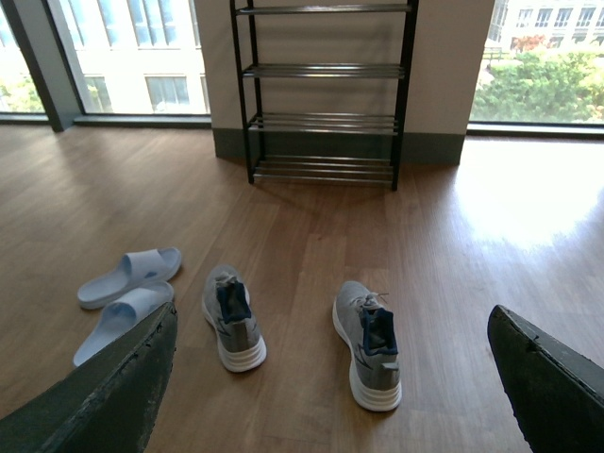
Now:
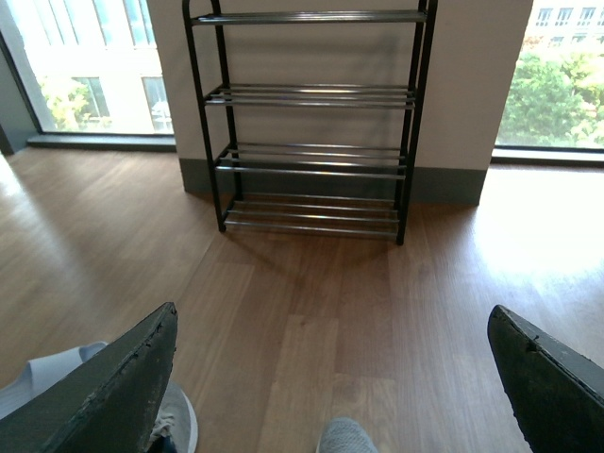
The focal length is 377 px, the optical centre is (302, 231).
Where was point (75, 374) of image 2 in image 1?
on the gripper
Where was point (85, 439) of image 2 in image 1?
on the gripper
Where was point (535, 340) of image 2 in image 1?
on the gripper
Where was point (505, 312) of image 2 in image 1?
on the gripper
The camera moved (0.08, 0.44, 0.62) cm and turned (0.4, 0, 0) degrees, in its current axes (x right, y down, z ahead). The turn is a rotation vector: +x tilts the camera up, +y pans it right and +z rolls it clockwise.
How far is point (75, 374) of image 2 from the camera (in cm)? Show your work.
Match in image 1: it moves with the camera, so can't triangulate
Depth ~ 7.0 cm
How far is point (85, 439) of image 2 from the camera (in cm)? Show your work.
Match in image 1: it moves with the camera, so can't triangulate
Depth ~ 6.2 cm
